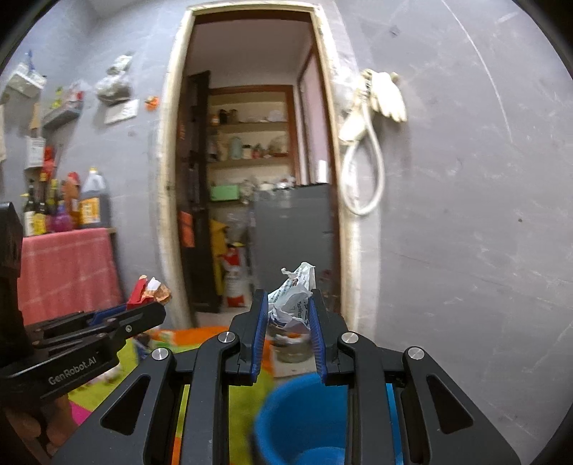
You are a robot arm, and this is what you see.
How much extra depth does point (382, 272) have over point (339, 417), in cm? Tell me briefly. Answer: About 47.2 centimetres.
Point (259, 165) and point (171, 251): which one is nearer to the camera? Answer in a sentence. Answer: That's point (171, 251).
What's the camera depth reading for point (120, 196), in cm? Tell me briefly. Answer: Estimated at 68.1 centimetres.
What distance separates point (441, 158) from the camera, in cm? Tell me briefly. Answer: Roughly 45.6 centimetres from the viewpoint.
Between point (441, 158) and point (382, 272), what's the distance, in cm? Answer in a sentence. Answer: The distance is about 52.1 centimetres.
